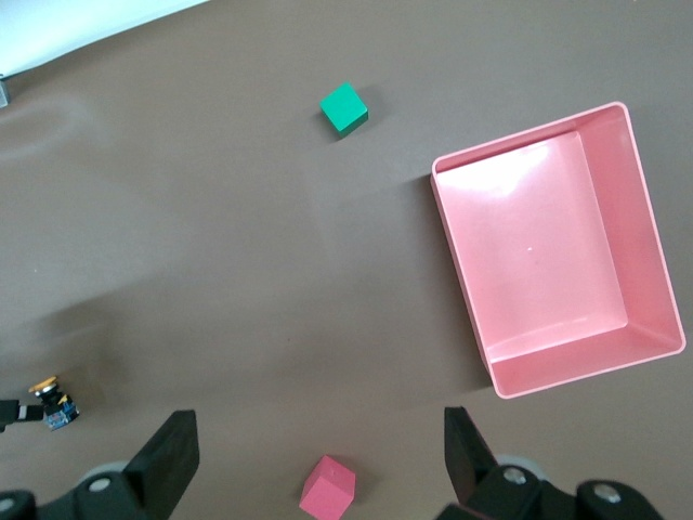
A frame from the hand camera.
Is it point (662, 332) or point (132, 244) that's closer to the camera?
point (662, 332)
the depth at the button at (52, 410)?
647 mm
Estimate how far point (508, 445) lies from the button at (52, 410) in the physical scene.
711 mm
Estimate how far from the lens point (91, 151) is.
645 mm
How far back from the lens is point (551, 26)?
581 mm
